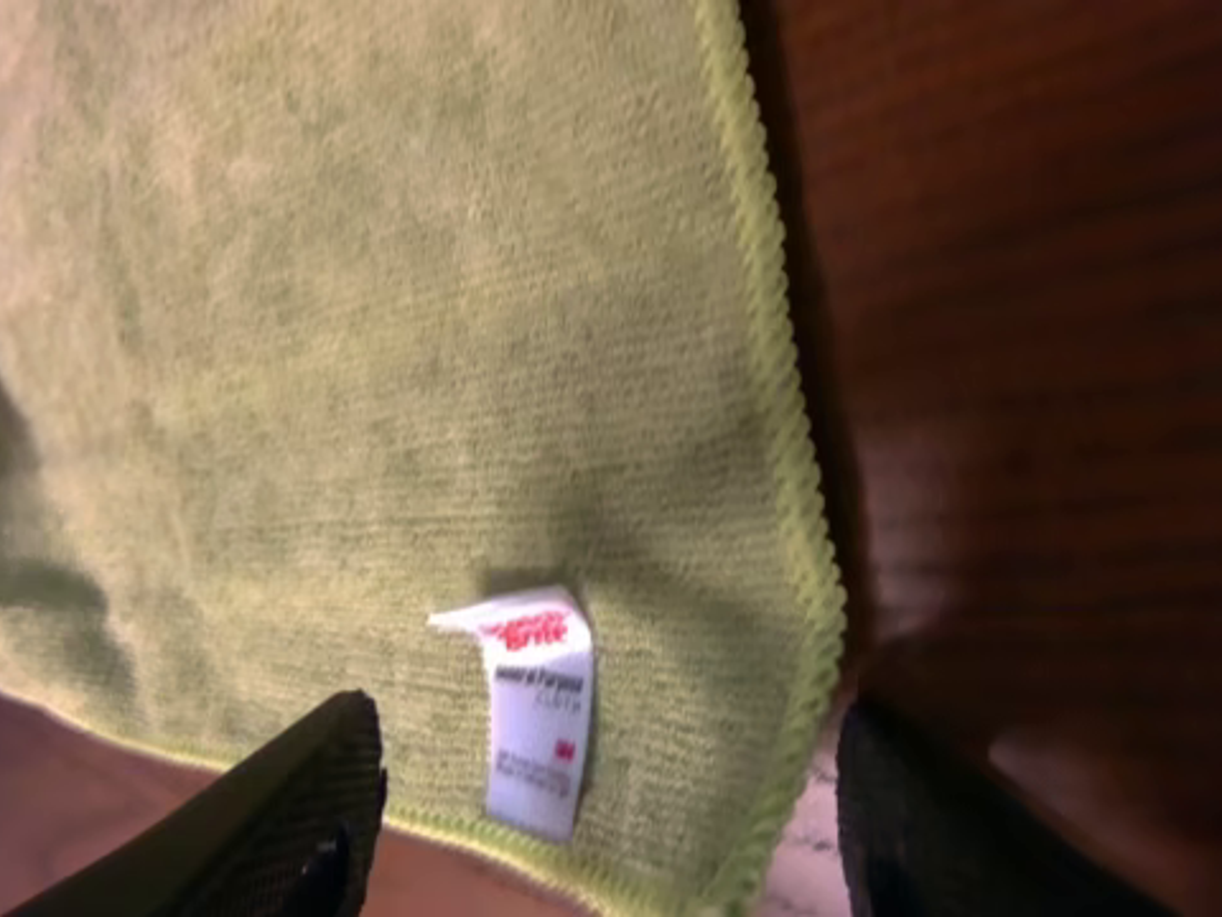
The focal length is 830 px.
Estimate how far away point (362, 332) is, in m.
0.13
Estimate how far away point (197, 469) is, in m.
0.17
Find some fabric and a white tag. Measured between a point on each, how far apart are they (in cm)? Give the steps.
Fabric: pixel (327, 370), depth: about 14.0 cm
White tag: pixel (530, 627), depth: about 11.7 cm
Difference across the image: about 5.3 cm
Depth difference = 14.0 - 11.7 = 2.3 cm
Total distance = sqrt(difference across the image^2 + depth difference^2) = sqrt(5.3^2 + 2.3^2) = 5.8 cm
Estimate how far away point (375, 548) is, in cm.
13.7
